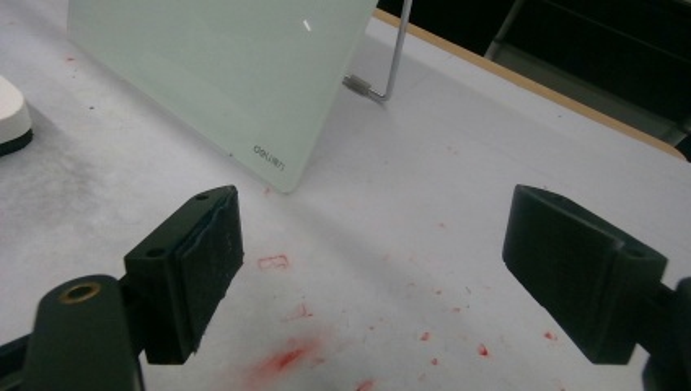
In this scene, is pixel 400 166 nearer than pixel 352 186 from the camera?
No

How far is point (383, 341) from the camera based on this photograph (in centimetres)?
15.1

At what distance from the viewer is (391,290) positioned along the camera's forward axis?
0.556 ft

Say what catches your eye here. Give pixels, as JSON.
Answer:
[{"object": "thin wire prop", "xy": [393, 56]}]

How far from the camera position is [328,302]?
0.517 ft

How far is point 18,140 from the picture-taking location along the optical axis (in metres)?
0.17

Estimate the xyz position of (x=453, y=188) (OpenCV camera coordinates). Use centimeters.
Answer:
(7.2, -0.5, 23.6)

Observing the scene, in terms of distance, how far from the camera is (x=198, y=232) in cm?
7.6

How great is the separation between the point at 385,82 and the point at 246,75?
6.24 inches

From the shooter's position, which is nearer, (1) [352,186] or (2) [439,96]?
(1) [352,186]

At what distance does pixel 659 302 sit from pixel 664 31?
65.06 inches

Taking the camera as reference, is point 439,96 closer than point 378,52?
Yes

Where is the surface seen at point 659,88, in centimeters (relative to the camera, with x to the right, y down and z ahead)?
(114.4, -38.7, 128.1)

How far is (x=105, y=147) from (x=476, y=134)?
0.855 feet

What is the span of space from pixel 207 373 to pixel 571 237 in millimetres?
124

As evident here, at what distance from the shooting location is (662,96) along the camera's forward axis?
128.7 cm

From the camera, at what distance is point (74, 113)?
20.2 centimetres

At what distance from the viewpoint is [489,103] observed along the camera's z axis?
338mm
